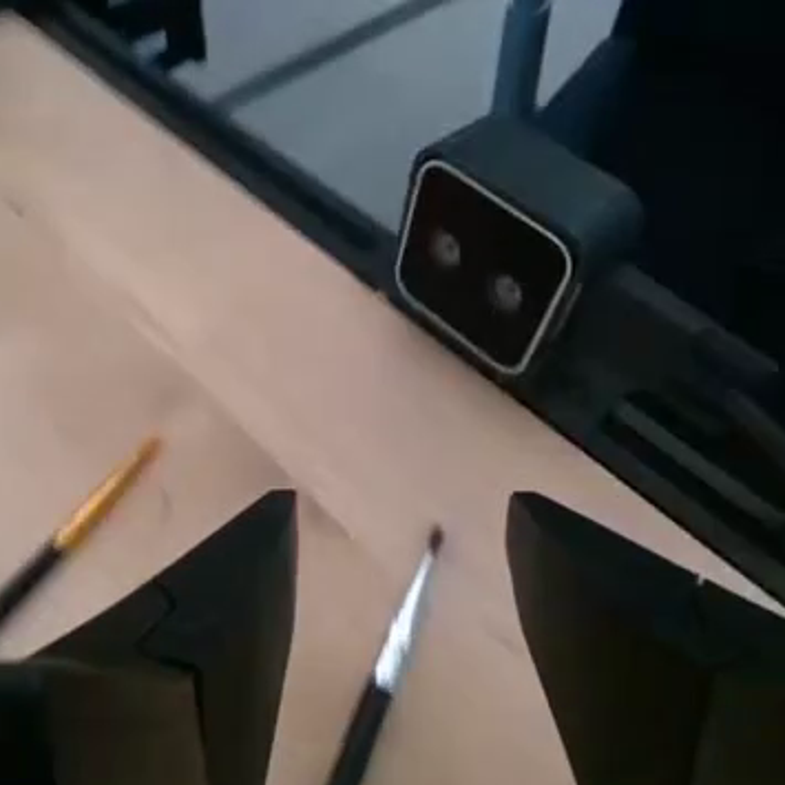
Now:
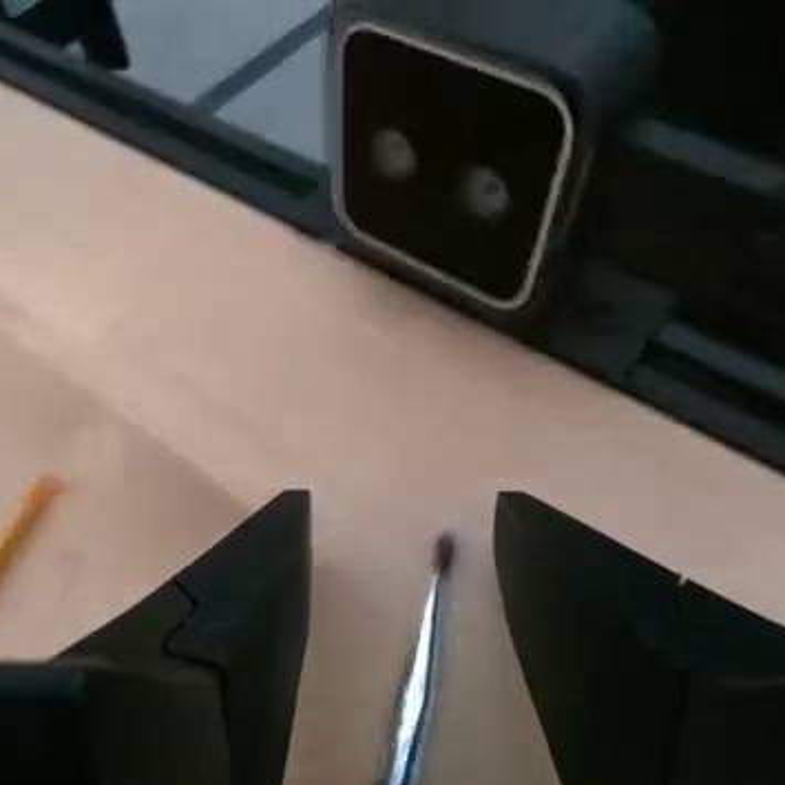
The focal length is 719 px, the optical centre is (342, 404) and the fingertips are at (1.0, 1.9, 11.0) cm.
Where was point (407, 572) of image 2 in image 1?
[404, 546]
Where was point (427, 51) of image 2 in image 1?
[483, 194]
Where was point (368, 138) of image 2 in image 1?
[428, 234]
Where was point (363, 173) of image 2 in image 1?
[420, 256]
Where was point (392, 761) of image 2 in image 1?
[380, 661]
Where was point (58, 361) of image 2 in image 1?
[170, 351]
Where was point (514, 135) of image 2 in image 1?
[531, 262]
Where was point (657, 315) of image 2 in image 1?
[616, 396]
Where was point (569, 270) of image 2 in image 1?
[556, 356]
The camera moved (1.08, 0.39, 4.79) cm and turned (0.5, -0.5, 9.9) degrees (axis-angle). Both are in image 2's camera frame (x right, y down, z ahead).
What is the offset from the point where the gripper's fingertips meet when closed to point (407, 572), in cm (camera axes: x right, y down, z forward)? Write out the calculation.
In image 1: (404, 546)
Lens distortion: small
With the camera's turn undone = (404, 546) rotated by (-0.5, 0.5, -9.9) degrees = (435, 539)
Shift in y = 539 - 572 = -33 px
Pixels from centre = 539 - 404 = 135 px
Depth = (focal length * move down - pixels from centre * move ahead) / shift = (719 * 0.39 - 135 * 4.79) / (-33) = (280.41 - 646.65) / (-33) = -366.24 / (-33) = 11.1 cm
Right of the camera = (x - centre x) * depth / focal length = (407 - 342) * 11.1 / 719 = 1.0 cm
Down from the camera = (y - centre y) * depth / focal length = (572 - 404) * 11.1 / 719 = 2.6 cm
From the fingertips = (right, down, depth) - fingertips = (1.0, 2.6, 11.1) - (1.0, 1.9, 11.0) = (0.0, 0.7, 0.1) cm
Is that point where the fingertips would close? yes
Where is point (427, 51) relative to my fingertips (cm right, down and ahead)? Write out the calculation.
In image 1: (483, 194)
Lens distortion: small
With the camera's turn undone = (483, 194) rotated by (-0.5, 0.5, -9.9) degrees = (451, 179)
Shift in y = 179 - 51 = 128 px
Pixels from centre = 179 - 404 = -225 px
Depth = (focal length * move down - pixels from centre * move ahead) / shift = (719 * 0.39 - (-225) * 4.79) / 128 = (280.41 - (-1077.75)) / 128 = 1358.16 / 128 = 10.6 cm
Right of the camera = (x - centre x) * depth / focal length = (427 - 342) * 10.6 / 719 = 1.3 cm
Down from the camera = (y - centre y) * depth / focal length = (51 - 404) * 10.6 / 719 = -5.2 cm
From the fingertips = (right, down, depth) - fingertips = (1.3, -5.2, 10.6) - (1.0, 1.9, 11.0) = (0.3, -7.1, -0.4) cm
Is that point where the fingertips would close? no
